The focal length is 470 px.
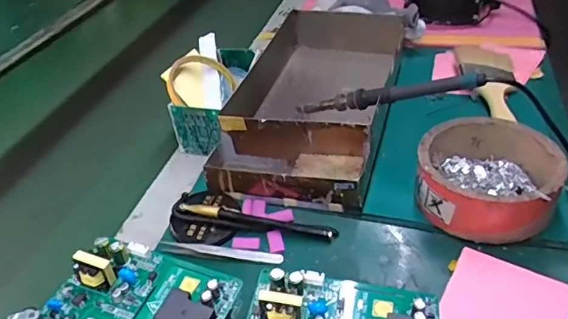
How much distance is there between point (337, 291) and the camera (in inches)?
11.74

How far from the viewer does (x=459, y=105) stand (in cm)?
56.9

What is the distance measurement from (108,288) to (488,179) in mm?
347

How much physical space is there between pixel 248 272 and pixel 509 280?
0.215m

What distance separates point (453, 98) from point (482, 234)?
23.6 cm

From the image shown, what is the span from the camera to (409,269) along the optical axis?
0.399 metres

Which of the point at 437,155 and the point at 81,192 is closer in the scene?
the point at 437,155

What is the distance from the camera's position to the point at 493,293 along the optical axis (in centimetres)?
36.7

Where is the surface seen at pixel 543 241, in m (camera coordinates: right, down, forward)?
(0.221, 0.070, 0.399)

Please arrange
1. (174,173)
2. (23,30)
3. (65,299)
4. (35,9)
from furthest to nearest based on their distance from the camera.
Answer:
(35,9), (23,30), (174,173), (65,299)

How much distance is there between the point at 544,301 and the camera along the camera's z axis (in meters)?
0.356

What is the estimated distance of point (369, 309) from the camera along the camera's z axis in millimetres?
287

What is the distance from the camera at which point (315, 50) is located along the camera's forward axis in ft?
2.218

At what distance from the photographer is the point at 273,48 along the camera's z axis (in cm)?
61.3

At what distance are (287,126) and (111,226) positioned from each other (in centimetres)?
20.6

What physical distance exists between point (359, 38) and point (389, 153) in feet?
0.703

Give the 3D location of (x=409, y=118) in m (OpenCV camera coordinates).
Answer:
(0.150, -0.049, 0.560)

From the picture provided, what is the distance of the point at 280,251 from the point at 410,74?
322mm

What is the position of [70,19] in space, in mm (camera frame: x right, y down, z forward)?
(-431, -283, 949)

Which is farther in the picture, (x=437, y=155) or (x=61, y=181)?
(x=61, y=181)

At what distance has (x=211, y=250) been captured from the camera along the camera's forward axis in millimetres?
426

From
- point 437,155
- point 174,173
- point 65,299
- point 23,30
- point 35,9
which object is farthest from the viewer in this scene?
point 35,9

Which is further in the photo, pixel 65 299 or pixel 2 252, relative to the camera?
pixel 2 252
